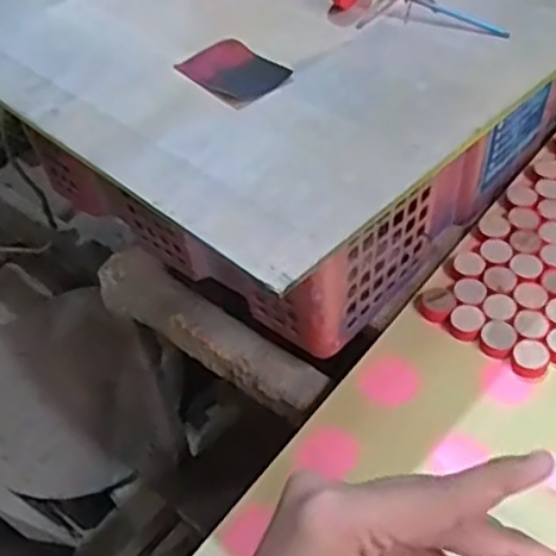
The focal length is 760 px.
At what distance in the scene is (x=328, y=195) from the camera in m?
0.34

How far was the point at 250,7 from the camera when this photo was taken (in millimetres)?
477

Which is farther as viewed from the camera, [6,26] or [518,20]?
[6,26]

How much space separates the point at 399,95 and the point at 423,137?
3.7 cm

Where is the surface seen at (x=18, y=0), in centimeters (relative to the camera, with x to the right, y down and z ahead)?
(-17.8, -19.0, 51.6)

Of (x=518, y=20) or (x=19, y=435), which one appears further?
(x=19, y=435)

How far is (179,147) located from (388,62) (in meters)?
0.12

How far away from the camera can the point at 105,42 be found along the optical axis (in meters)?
0.46

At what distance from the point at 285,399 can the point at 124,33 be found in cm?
25.9

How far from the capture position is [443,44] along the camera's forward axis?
41.7cm

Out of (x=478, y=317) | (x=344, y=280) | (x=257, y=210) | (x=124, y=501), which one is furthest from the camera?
(x=124, y=501)

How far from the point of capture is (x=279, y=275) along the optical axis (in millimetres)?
310

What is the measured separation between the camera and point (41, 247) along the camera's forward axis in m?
1.28

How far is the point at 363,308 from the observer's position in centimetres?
49.0

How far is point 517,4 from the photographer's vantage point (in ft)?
1.45

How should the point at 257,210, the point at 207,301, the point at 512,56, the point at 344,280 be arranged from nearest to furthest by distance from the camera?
the point at 257,210 < the point at 512,56 < the point at 344,280 < the point at 207,301

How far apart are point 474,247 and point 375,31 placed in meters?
0.18

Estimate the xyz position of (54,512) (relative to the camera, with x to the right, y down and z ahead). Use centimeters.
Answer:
(-32.2, 33.8, 110.1)

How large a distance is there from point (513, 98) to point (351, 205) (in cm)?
11.2

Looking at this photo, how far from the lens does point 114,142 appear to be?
38.8 centimetres

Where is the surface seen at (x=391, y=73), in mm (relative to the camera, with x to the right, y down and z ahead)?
(61, -109, 402)

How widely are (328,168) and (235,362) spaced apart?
8.37 inches
